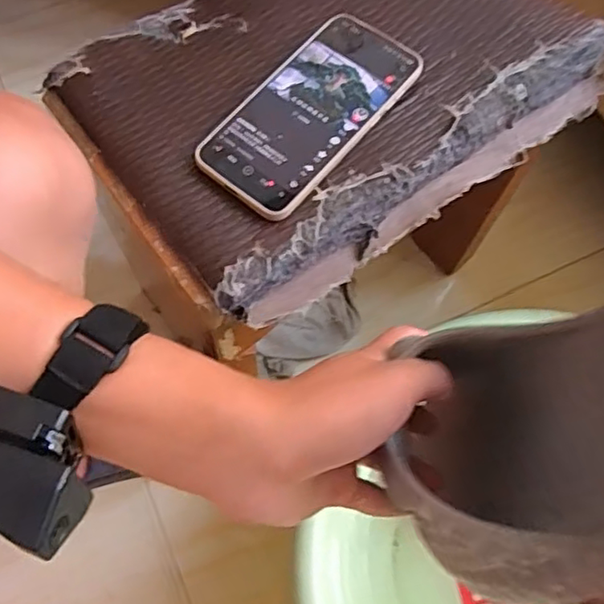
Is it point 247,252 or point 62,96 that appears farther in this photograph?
point 62,96

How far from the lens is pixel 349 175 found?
411 mm

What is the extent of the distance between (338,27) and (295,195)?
145 millimetres

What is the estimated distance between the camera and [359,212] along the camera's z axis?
0.41m

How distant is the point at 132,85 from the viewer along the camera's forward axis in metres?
0.44

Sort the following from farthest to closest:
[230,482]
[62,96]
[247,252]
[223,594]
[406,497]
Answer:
1. [223,594]
2. [62,96]
3. [247,252]
4. [406,497]
5. [230,482]

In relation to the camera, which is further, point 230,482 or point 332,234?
point 332,234

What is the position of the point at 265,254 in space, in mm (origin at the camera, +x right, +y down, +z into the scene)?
(-25, -32, 387)

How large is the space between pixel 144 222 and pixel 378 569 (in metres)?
0.49

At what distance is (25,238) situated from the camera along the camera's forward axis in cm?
30.7

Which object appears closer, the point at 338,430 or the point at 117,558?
the point at 338,430

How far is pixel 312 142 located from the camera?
1.332 ft

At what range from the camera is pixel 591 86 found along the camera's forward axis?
0.48 meters

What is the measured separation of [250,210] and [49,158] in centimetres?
13.2

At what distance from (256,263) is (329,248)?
52mm

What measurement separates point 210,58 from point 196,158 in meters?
0.10

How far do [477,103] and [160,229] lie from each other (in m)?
0.24

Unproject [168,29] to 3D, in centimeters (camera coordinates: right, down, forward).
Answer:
(-10.7, -21.7, 45.7)

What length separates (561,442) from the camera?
0.937 ft

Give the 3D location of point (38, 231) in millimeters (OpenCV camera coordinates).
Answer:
(-143, -38, 311)

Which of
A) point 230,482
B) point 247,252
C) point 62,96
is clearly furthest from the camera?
point 62,96

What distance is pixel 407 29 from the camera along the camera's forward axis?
1.494ft

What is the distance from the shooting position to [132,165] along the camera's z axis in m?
0.41
